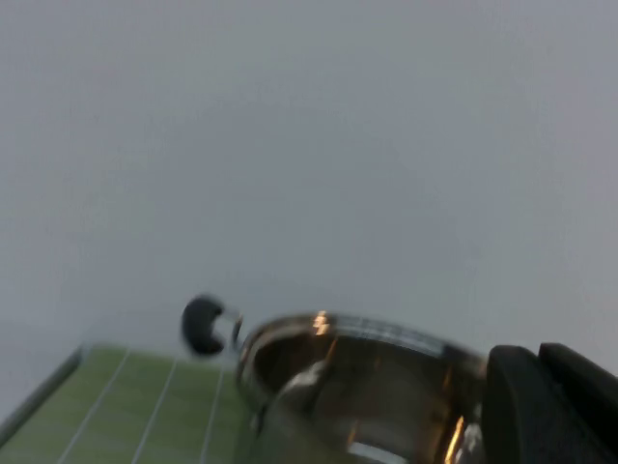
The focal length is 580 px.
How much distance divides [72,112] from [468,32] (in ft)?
1.110

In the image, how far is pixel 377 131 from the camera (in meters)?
0.508

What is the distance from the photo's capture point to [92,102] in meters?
0.497

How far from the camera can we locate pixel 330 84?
19.61 inches

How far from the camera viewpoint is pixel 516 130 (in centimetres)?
50.7

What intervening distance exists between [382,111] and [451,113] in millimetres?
59

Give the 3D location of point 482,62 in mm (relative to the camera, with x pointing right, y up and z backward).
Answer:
(148, 149, -492)

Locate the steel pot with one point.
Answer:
(356, 387)

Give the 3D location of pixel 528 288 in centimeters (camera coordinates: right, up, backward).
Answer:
(20.8, -4.5, -54.8)

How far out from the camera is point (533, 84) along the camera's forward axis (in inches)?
19.55

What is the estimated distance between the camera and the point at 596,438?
0.256 ft

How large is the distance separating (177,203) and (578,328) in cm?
39.5

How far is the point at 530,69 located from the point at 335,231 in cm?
21.4

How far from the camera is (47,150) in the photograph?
509 millimetres

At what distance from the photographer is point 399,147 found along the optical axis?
511 millimetres
